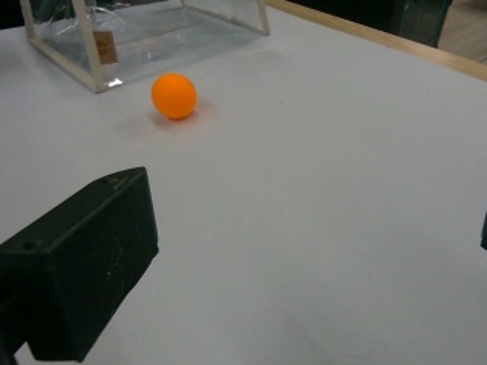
> gripper aperture needed for the orange ball at <175, 97>?
A. 2 cm
B. 4 cm
B
